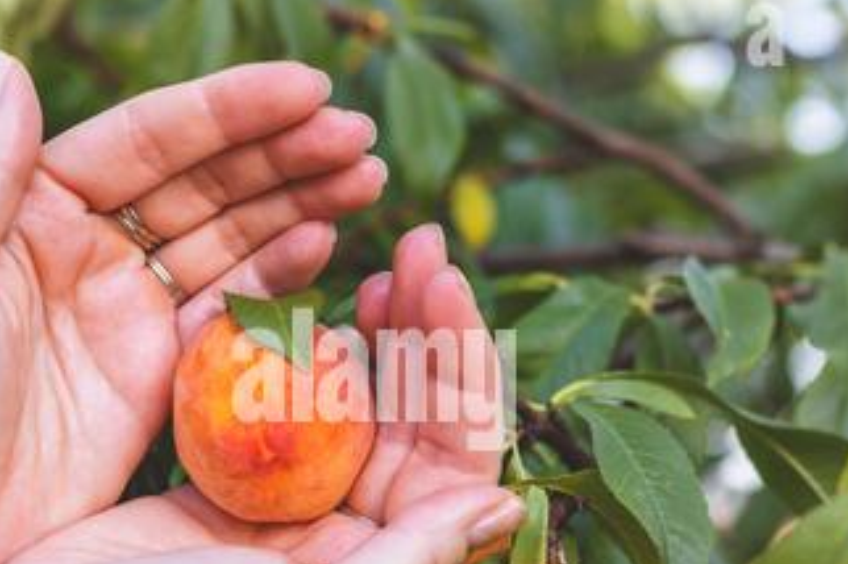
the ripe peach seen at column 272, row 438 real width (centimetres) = 5.8
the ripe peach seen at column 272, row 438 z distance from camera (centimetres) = 64.2
